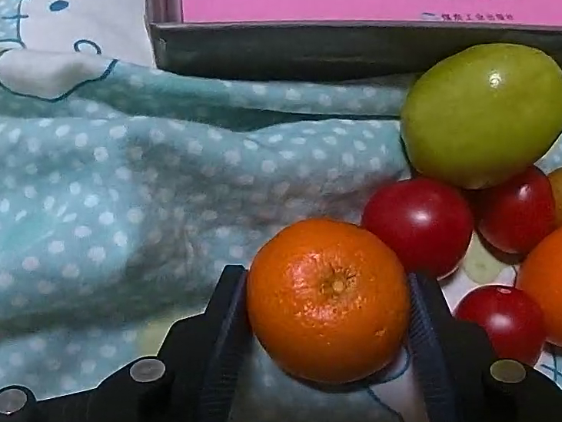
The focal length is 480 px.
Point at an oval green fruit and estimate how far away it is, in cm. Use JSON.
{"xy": [490, 108], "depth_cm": 11.8}
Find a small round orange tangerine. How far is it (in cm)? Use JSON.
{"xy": [327, 299], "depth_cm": 9.9}
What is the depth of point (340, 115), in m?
0.14
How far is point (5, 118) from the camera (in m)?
0.11
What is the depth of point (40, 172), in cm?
9.7
